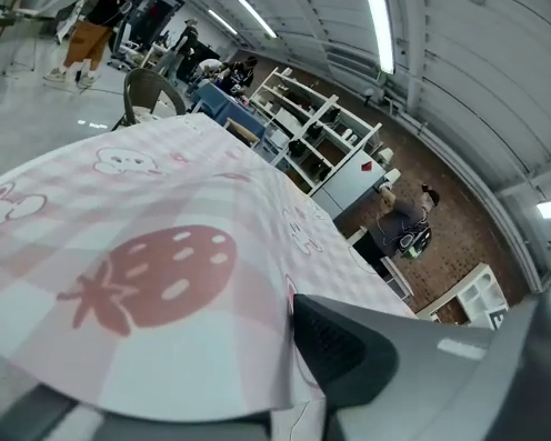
Prompt: Quick check: how far is the point at [270, 129] from the point at [326, 119] in meters?
Response: 1.09 m.

Prompt: For the point at [276, 61] and the point at [376, 104], which is farther from the camera?
Response: The point at [276, 61].

Prompt: Taking 2 m as the threshold, is the point at [326, 119] beyond it from the camera? Return a boolean.
Response: True

Prompt: What depth would a depth sensor at the camera report for the point at [270, 129] in meters?
Response: 3.06 m.

